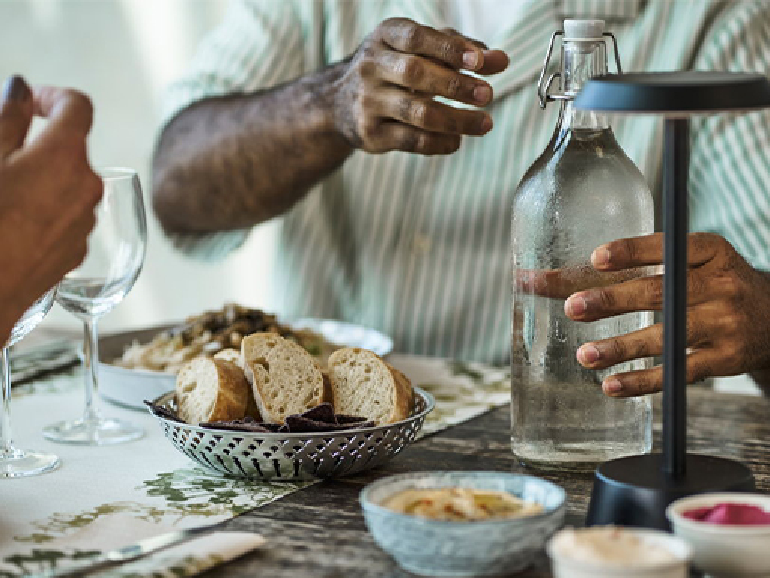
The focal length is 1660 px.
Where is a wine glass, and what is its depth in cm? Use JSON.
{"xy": [103, 297], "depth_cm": 132.9}
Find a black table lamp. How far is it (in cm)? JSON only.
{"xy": [674, 465], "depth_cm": 105.8}
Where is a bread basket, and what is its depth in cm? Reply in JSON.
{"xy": [292, 446], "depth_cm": 114.4}
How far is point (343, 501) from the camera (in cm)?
114.4
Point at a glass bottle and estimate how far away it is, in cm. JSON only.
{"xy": [563, 267], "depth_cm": 119.3}
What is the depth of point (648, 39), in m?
1.844
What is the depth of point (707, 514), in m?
1.000
